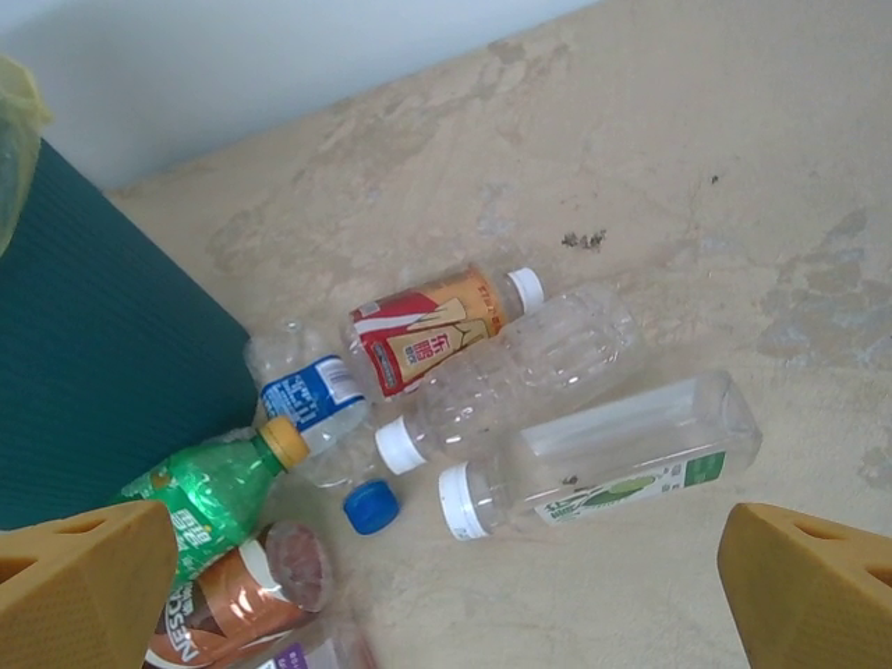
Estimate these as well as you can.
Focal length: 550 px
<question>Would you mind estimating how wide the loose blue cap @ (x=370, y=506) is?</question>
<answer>Looks like 30 millimeters.</answer>
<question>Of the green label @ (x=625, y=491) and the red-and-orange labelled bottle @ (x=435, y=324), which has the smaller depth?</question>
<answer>That would be the green label.</answer>
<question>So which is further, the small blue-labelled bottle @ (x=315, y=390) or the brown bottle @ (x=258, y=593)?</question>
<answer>The small blue-labelled bottle lies farther out.</answer>
